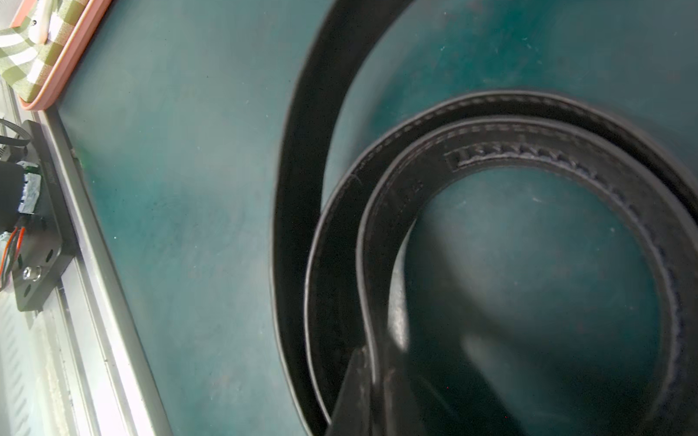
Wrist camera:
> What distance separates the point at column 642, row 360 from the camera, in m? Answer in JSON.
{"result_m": 0.088}
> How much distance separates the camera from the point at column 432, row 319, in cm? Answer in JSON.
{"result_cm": 11.9}
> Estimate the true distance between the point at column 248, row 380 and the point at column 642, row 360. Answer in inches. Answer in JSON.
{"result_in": 6.4}
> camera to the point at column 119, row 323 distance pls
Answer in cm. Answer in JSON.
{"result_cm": 21.1}
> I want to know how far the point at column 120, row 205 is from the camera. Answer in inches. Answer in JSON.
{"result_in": 9.5}
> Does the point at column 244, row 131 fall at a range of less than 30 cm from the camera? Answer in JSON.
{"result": true}
